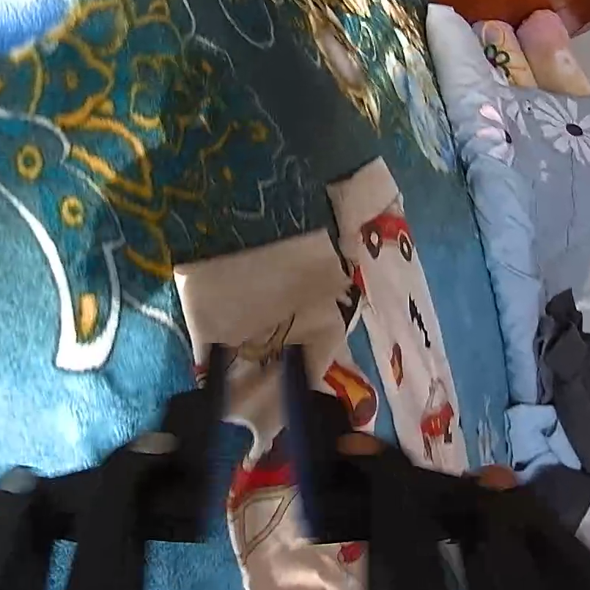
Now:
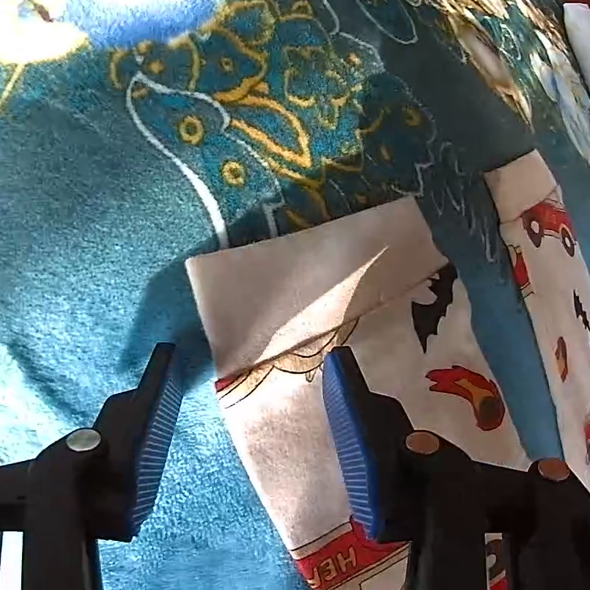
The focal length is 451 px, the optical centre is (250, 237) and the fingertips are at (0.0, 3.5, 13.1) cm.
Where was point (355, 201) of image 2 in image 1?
[196, 231]
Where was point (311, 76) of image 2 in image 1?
[158, 91]
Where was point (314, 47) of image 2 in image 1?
[165, 56]
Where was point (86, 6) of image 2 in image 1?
out of view
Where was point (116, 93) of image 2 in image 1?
out of view
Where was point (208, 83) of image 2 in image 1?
[50, 103]
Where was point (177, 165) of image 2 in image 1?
[13, 204]
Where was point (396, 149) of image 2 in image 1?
[240, 168]
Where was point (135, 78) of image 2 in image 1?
out of view
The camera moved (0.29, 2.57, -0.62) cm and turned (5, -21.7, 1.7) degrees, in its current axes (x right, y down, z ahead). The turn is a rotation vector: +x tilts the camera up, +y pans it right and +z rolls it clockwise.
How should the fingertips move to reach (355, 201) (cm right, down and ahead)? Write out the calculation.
In image 1: (196, 231)
Lens distortion: small
With the camera's turn undone = (196, 231) rotated by (-5, 21.7, -1.7) degrees = (370, 270)
Disparity in y = 270 − 201 = 69 px
Pixels from centre = 270 − 237 = 33 px
Depth = (focal length × move down − pixels from centre × move ahead) / disparity = (451 × 2.57 − 33 × (-0.62)) / 69 = (1159.07 − (-20.46)) / 69 = 1179.53 / 69 = 17.1 cm
Right of the camera = (x − centre x) × depth / focal length = (355 − 250) × 17.1 / 451 = 4.0 cm
Down from the camera = (y − centre y) × depth / focal length = (201 − 237) × 17.1 / 451 = -1.4 cm
From the fingertips = (right, down, depth) − fingertips = (4.0, -1.4, 17.1) − (0.0, 3.5, 13.1) = (4.0, -4.9, 4.0) cm
Between the fingers? no
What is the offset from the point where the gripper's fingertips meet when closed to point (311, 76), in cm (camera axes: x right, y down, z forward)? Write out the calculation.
In image 1: (158, 91)
Lens distortion: small
With the camera's turn undone = (158, 91) rotated by (-5, 21.7, -1.7) degrees = (327, 135)
Disparity in y = 135 − 76 = 59 px
Pixels from centre = 135 − 237 = -102 px
Depth = (focal length × move down − pixels from centre × move ahead) / disparity = (451 × 2.57 − (-102) × (-0.62)) / 59 = (1159.07 − 63.24) / 59 = 1095.83 / 59 = 18.6 cm
Right of the camera ≈ 2.6 cm
Down from the camera ≈ -7.0 cm
From the fingertips = (right, down, depth) − fingertips = (2.6, -7.0, 18.6) − (0.0, 3.5, 13.1) = (2.6, -10.5, 5.5) cm
Between the fingers? no
